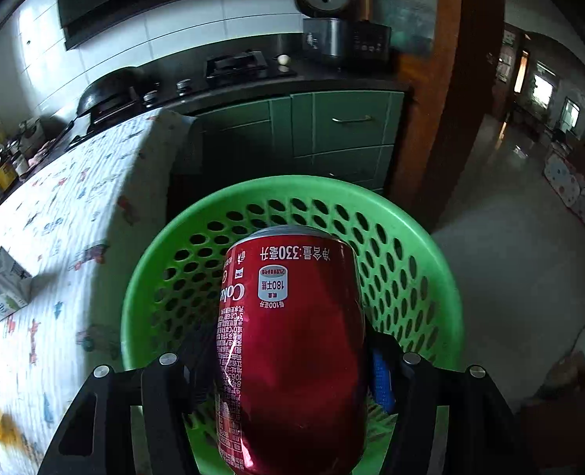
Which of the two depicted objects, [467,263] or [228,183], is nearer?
[228,183]

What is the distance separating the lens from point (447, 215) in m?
1.264

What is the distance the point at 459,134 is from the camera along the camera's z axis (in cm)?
65.7

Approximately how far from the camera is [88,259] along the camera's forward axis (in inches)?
6.69

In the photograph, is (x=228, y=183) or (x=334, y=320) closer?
(x=334, y=320)

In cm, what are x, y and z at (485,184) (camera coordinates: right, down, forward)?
(161.8, -47.1, 151.0)

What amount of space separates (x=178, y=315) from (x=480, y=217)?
1.755 meters

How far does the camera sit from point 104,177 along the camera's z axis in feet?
0.863

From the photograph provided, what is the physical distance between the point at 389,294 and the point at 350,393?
193 millimetres

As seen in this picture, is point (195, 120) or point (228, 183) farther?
point (228, 183)

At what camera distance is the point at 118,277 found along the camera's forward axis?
0.189 meters

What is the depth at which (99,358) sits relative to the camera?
0.124 metres

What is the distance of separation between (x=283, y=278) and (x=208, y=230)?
17.6 cm

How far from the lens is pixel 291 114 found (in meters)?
0.611

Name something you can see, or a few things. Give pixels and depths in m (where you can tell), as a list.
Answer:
- red soda can [292, 357]: 0.073 m
- milk carton [0, 290]

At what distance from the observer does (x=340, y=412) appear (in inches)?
2.58

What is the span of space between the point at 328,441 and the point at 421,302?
0.548 ft

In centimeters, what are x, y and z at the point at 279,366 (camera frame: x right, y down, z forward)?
(-0.4, 4.2, 7.1)
